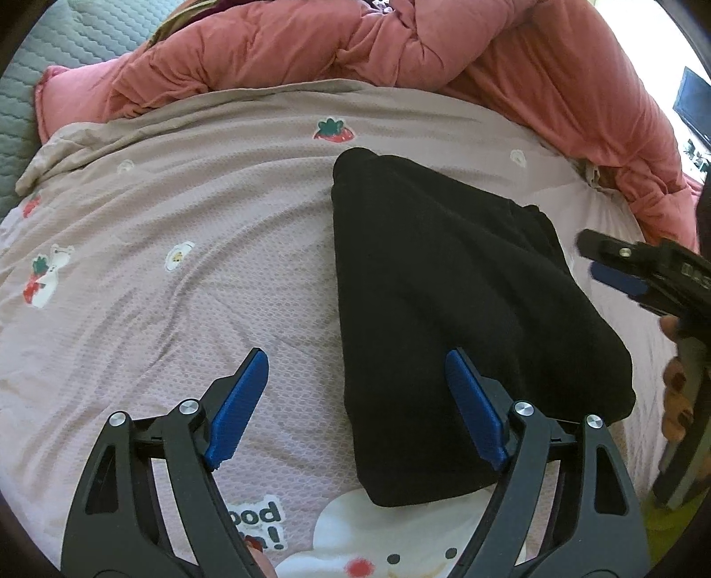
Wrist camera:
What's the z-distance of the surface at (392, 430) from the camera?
11.0 cm

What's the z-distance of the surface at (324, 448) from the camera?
13.0 cm

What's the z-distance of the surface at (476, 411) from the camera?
7.8 cm

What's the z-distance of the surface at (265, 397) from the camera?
14.5 cm

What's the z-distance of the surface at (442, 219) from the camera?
16.3 cm

